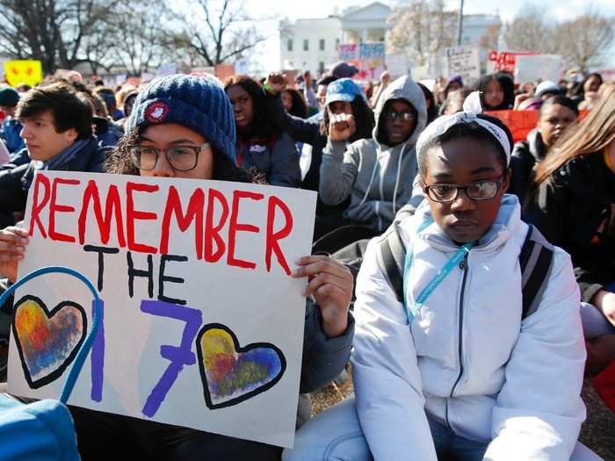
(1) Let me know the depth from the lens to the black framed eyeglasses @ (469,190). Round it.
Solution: around 60 in
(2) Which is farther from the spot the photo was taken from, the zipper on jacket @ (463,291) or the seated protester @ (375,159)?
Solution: the seated protester
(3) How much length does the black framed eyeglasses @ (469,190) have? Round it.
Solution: around 6 in
